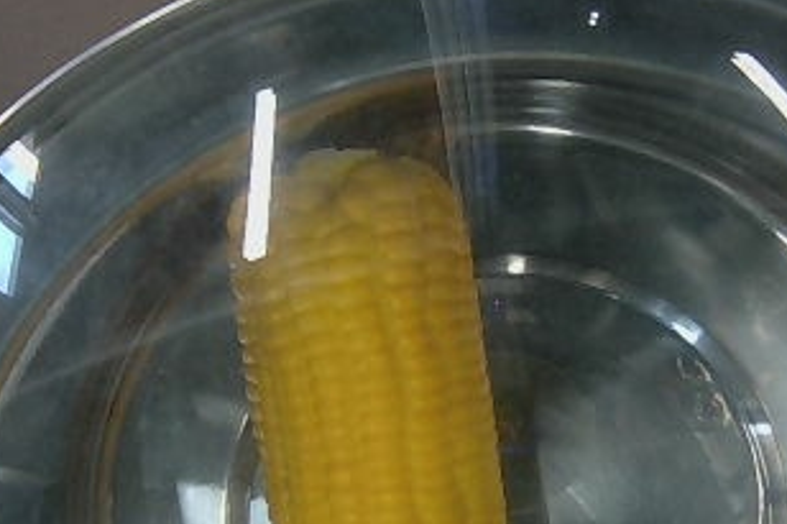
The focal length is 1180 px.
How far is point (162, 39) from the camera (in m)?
0.180
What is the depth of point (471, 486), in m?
0.237
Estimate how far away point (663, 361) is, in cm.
28.1
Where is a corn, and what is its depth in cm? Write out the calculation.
Position in the image: (359, 310)
Endpoints: (253, 420), (489, 386)
Apparent size = sqrt((489 - 253)^2 + (420 - 386)^2) = 238 px
True size ≈ 4.8 cm
Distance = focal length * true size / apparent size = 1180 * 4.8 / 238 = 23.8 cm
